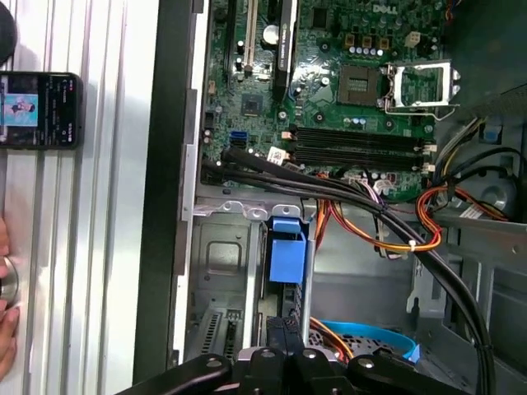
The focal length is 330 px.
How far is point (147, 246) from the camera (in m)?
0.182
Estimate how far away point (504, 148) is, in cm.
31.2
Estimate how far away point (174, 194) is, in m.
0.183
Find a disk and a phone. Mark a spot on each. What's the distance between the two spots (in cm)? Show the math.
Disk: pixel (288, 251), depth ≈ 20.2 cm
Phone: pixel (39, 109), depth ≈ 33.4 cm
Offset in the image plane ≈ 27.8 cm
Depth offset = 33.4 - 20.2 = 13.2 cm
Straight-line distance = √(offset in the image plane² + depth offset²) = √(27.8² + 13.2²) = 30.8 cm
